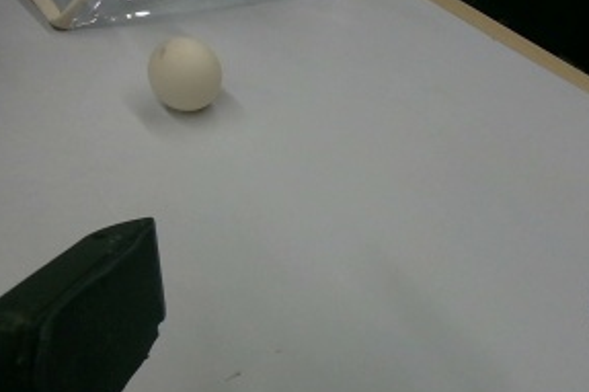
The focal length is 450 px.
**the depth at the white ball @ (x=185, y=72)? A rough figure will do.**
About 23 centimeters from the camera.

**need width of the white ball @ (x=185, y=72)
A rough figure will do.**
Roughly 4 centimeters.

